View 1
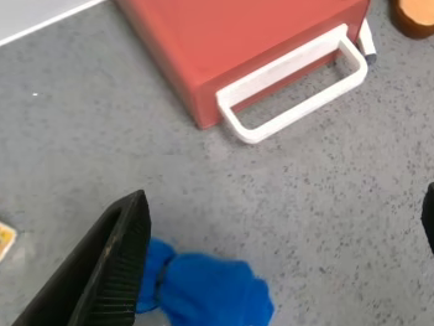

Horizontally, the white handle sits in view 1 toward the right.
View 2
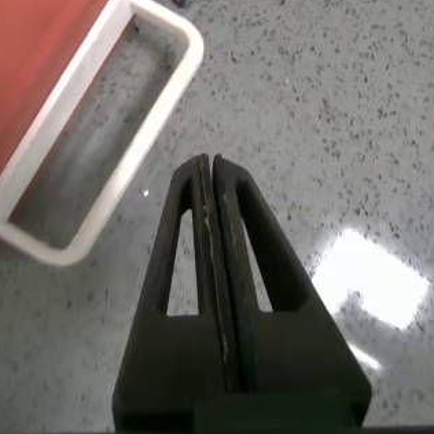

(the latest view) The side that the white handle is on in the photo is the left.
